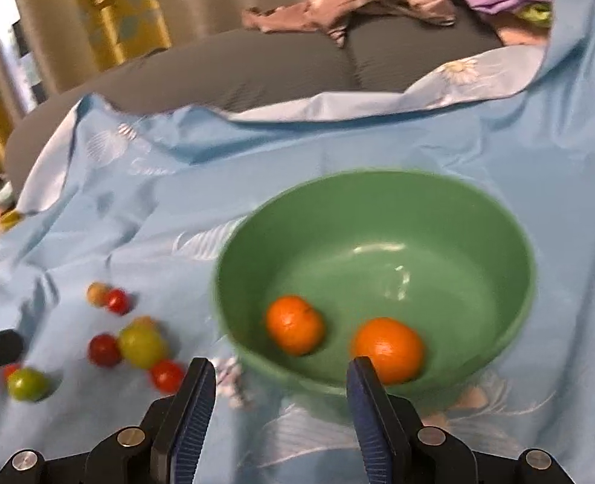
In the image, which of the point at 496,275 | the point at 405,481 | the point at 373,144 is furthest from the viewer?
the point at 373,144

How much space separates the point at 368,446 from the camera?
0.09 meters

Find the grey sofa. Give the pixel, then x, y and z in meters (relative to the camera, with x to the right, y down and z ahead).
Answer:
[225,67], at (-0.122, -0.304, 0.589)

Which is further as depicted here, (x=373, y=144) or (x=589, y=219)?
(x=373, y=144)

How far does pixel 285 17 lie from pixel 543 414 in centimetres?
70.1

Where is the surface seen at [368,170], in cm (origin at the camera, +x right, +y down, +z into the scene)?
(5.9, -6.0, 30.3)

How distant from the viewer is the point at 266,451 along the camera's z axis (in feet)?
0.68

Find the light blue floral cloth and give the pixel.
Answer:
(406,139)

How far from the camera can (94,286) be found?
357 mm

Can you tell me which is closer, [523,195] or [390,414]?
[390,414]

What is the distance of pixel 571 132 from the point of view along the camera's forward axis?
1.460 ft

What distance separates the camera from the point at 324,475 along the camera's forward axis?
7.36 inches

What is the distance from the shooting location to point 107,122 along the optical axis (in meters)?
0.60

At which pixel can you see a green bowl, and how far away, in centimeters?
(485,249), 25.5 centimeters

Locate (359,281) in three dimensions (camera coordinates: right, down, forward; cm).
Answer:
(5.2, 3.3, 30.9)

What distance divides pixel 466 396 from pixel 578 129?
490 mm

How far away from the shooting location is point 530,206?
357 mm

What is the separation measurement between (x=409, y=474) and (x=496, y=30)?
70.2 centimetres

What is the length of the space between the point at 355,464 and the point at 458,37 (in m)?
0.64

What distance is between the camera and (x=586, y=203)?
1.125 ft
